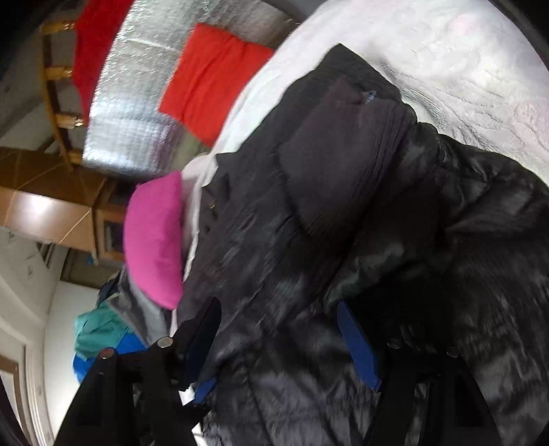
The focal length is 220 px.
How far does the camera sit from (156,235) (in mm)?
481

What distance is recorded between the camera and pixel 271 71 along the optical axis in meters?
0.39

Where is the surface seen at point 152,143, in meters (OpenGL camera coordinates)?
(-0.551, 0.377, -0.826)

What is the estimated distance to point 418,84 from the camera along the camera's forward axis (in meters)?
0.11

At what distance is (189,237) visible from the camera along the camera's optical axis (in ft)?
1.80

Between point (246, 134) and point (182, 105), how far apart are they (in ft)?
1.58

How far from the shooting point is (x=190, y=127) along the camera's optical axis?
27.04 inches

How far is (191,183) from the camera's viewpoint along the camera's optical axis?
0.56 m

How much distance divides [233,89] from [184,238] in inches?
17.90

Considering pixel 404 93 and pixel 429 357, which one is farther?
pixel 404 93

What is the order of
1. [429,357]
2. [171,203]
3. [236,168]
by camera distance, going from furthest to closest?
[171,203], [236,168], [429,357]

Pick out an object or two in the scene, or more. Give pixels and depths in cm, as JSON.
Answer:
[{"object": "pink pillow", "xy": [154, 237], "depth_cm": 48.5}]

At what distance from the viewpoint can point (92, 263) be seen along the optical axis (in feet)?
10.91

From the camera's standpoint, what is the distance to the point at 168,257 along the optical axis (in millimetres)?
491

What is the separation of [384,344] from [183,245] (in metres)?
0.56

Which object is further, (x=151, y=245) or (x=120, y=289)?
(x=120, y=289)

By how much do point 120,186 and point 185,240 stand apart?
68.5cm

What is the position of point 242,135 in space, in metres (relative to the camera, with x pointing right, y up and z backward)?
(-0.064, 0.175, -0.403)
